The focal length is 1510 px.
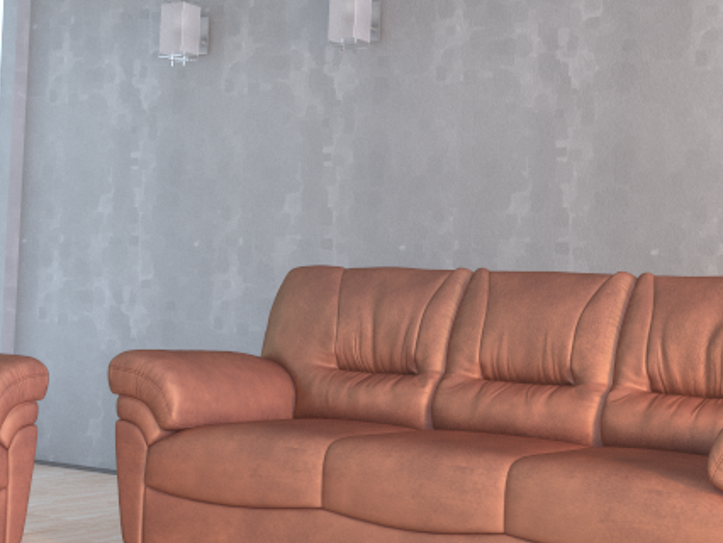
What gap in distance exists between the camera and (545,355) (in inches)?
183

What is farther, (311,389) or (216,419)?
(311,389)

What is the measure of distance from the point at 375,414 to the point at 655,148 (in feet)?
5.18

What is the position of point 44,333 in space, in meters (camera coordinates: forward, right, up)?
(7.13, -1.52, -0.30)

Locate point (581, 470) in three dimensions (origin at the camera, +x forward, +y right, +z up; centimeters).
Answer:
(386, 55, -50)

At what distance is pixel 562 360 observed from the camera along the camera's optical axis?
4.62 meters

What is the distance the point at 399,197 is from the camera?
242 inches

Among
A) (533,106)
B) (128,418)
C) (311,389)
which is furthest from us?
(533,106)

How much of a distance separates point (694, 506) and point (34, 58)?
15.0ft

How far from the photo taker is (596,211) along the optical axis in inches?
225

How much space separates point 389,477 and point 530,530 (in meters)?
0.42

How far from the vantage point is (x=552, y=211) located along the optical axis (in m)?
5.81

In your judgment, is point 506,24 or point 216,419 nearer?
point 216,419

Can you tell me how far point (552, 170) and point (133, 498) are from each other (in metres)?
2.17

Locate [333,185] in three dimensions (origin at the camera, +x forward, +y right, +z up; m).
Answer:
(6.32, -0.12, 0.36)

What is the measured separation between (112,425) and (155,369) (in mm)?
2421

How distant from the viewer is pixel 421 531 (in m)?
4.08

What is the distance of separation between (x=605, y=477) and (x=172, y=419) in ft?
4.48

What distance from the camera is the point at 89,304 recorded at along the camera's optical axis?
699cm

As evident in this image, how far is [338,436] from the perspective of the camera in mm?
4328

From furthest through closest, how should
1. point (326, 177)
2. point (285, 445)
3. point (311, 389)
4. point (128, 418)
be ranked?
point (326, 177) → point (311, 389) → point (128, 418) → point (285, 445)

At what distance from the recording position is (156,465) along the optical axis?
14.8 ft

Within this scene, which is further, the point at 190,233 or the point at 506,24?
the point at 190,233
